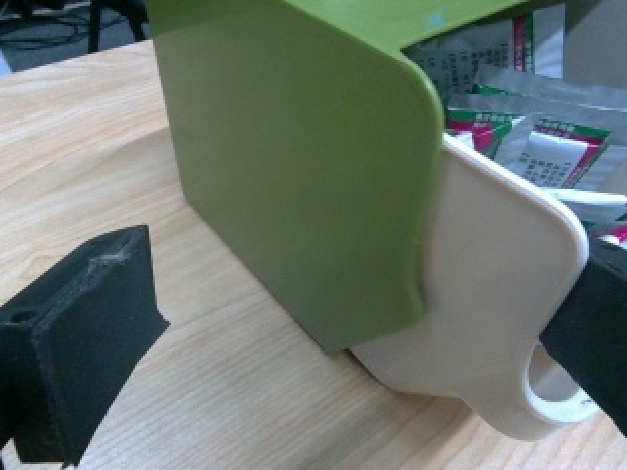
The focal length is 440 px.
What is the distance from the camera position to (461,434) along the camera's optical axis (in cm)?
16.4

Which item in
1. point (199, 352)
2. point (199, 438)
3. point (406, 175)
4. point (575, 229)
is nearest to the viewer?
point (575, 229)

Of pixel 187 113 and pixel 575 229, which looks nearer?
pixel 575 229

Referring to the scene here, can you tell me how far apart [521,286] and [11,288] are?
0.206 metres

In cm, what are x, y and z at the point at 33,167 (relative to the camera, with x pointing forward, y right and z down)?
(24.4, -16.0, -3.9)

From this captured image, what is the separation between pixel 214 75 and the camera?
5.79 inches

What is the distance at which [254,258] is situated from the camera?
0.639 feet

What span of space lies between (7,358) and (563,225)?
0.088 metres

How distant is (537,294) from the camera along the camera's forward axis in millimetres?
83

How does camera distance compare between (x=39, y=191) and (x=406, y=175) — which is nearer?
(x=406, y=175)

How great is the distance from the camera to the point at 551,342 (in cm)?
8.4

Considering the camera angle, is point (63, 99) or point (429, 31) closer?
point (429, 31)

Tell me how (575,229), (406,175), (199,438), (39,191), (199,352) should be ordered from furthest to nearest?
(39,191)
(199,352)
(199,438)
(406,175)
(575,229)

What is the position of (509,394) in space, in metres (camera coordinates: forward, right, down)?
(0.100, 0.044, 0.036)

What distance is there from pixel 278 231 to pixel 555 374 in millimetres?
98

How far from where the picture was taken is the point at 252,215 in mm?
175

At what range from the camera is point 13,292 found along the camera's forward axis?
190 mm

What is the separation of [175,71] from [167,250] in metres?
0.085

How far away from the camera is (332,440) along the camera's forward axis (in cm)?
16.0

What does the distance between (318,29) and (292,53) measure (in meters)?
0.013

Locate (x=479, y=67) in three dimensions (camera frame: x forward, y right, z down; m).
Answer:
(0.172, 0.065, -0.066)

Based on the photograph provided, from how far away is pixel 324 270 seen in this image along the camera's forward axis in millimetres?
149

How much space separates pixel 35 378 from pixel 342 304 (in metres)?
0.101
